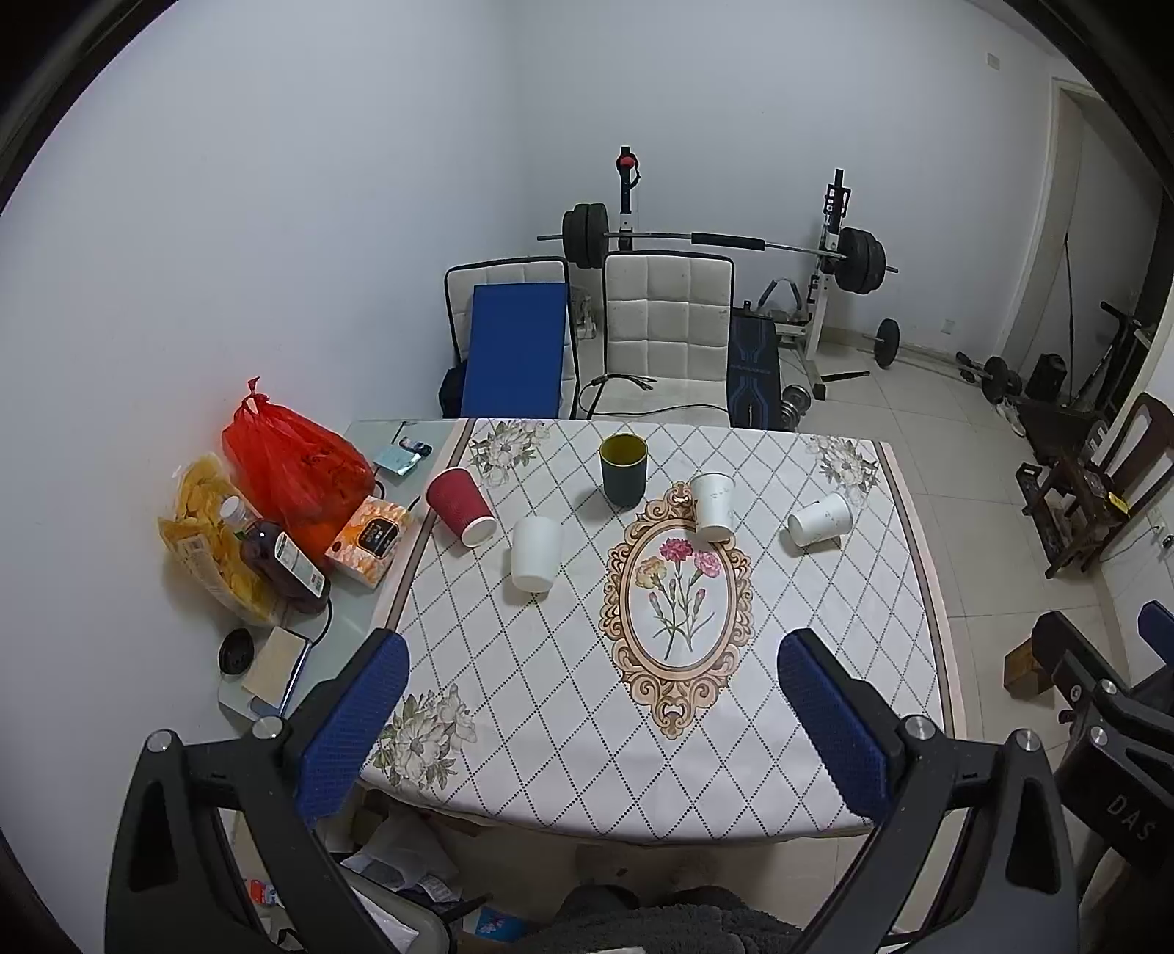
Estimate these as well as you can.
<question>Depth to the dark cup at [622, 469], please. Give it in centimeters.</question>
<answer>About 66.9 centimeters.</answer>
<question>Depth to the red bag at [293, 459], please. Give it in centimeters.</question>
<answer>About 62.6 centimeters.</answer>
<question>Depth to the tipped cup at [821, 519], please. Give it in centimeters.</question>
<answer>About 62.5 centimeters.</answer>
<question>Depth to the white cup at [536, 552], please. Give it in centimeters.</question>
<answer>About 62.6 centimeters.</answer>
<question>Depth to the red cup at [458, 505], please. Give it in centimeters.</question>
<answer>About 67.8 centimeters.</answer>
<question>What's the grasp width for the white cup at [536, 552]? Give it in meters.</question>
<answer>0.073 meters</answer>
